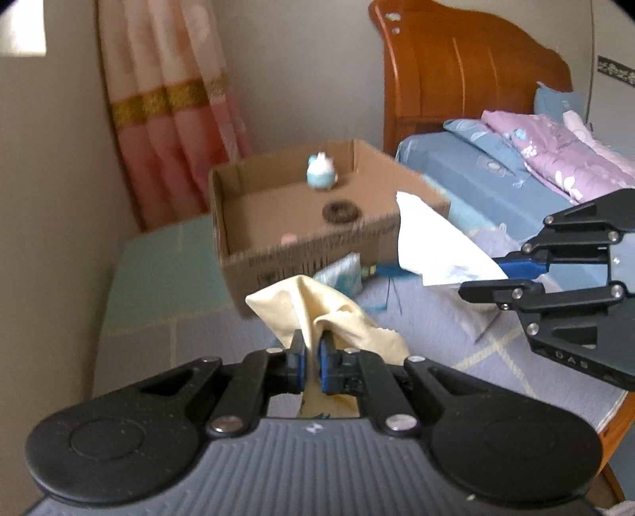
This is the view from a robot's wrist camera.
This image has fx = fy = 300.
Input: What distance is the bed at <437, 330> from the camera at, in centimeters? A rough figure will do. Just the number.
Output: 27
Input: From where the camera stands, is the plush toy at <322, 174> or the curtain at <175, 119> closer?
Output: plush toy
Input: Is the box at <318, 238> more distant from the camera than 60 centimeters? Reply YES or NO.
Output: NO
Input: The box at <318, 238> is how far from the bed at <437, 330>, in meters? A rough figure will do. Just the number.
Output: 0.15
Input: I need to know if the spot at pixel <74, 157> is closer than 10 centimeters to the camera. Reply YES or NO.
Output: NO
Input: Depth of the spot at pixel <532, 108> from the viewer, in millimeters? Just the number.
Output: 1132
